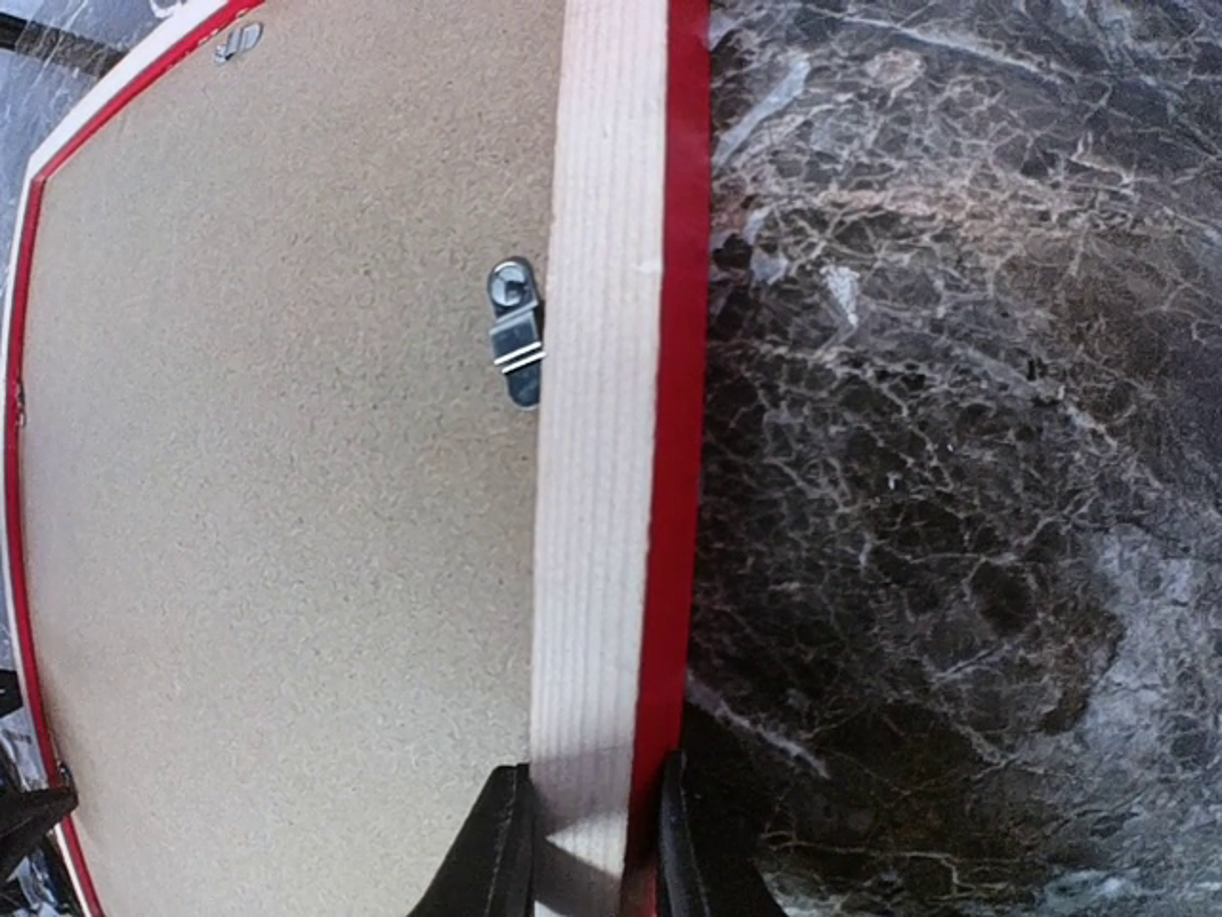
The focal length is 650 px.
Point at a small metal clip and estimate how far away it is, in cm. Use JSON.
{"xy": [516, 300], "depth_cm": 10.0}
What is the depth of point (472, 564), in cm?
10.6
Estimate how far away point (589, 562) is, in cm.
8.2
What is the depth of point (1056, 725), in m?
0.071
